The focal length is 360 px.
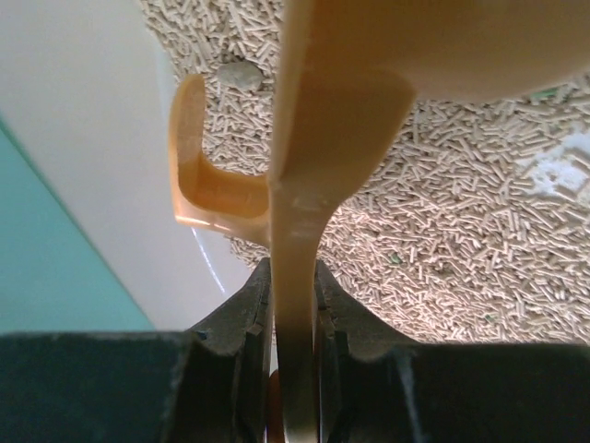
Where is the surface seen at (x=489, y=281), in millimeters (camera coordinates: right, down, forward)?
(77, 24, 144)

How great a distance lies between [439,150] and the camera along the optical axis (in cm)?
12.0

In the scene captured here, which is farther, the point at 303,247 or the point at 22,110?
the point at 22,110

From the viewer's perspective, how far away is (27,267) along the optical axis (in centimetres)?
12.2

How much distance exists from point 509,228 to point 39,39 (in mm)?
163

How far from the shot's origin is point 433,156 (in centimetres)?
12.2

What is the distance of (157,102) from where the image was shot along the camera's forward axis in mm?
139

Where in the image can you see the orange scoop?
[332, 112]

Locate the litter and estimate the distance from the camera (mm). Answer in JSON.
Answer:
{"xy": [461, 231], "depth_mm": 135}

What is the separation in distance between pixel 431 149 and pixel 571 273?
2.59 inches

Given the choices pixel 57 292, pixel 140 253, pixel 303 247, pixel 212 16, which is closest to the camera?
pixel 303 247

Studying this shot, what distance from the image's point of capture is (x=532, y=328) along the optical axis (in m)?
0.149

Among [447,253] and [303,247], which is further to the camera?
[447,253]

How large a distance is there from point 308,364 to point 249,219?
0.152 ft

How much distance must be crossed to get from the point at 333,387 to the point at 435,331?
15.0 centimetres

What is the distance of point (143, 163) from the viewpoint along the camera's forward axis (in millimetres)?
148

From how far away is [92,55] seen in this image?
11.7 cm

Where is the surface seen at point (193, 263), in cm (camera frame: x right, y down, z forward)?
(-5.7, 2.3, 19.5)

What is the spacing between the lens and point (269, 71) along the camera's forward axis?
0.119 meters
